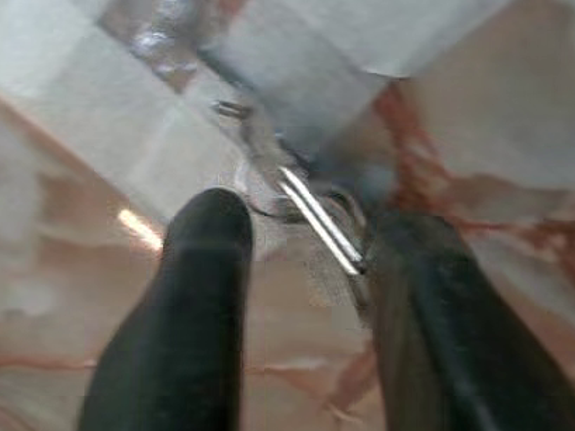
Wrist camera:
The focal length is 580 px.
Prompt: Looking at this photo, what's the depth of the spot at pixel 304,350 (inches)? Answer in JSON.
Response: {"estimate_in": 6.8}

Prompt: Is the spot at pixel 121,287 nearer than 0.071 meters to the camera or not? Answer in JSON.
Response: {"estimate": false}

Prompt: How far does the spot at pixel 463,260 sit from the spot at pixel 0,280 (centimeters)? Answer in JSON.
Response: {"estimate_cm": 15.7}

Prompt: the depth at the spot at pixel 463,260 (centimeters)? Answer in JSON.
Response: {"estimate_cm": 7.7}

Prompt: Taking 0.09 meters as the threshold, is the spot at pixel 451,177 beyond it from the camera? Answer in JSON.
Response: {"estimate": true}

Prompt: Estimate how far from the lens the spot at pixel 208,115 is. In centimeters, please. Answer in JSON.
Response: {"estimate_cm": 13.2}

